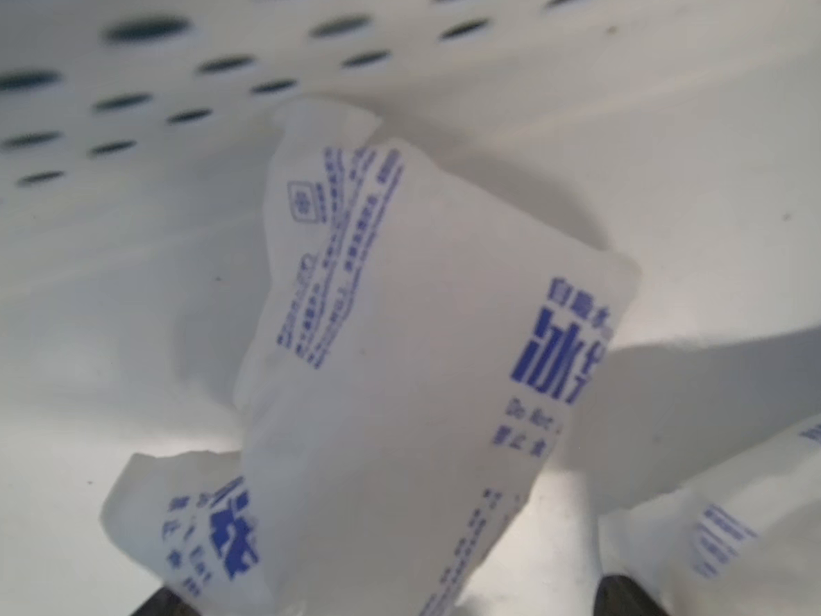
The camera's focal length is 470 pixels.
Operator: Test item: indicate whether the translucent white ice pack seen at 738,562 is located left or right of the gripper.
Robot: right
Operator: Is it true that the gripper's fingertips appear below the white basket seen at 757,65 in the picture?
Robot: yes
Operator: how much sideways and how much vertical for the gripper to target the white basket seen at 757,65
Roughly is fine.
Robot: right 6 centimetres and up 9 centimetres
